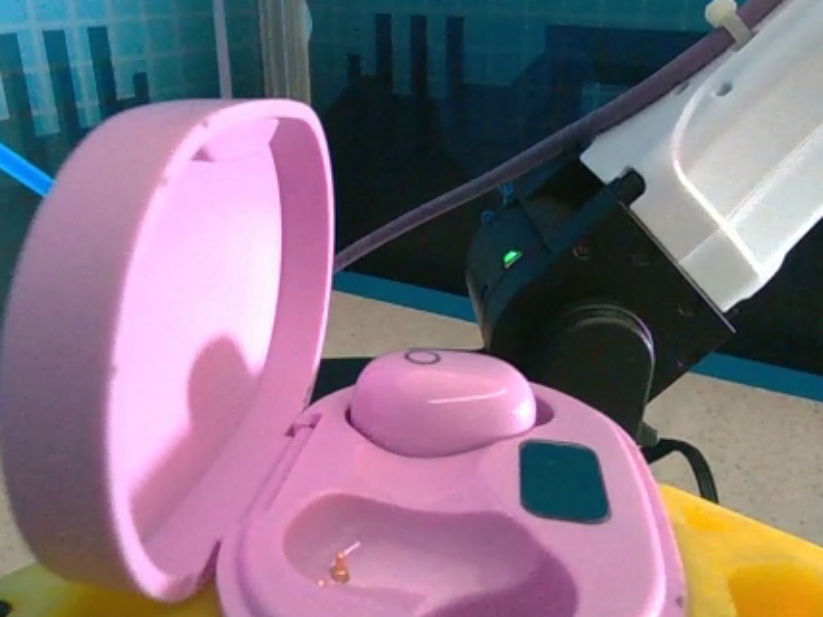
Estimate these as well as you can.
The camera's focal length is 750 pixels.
> The length of the light purple earbud is what?
2.3 centimeters
> What's the 3D distance the light purple charging case near column 390, row 585 to the light purple earbud near column 424, row 402?
2.3 centimeters
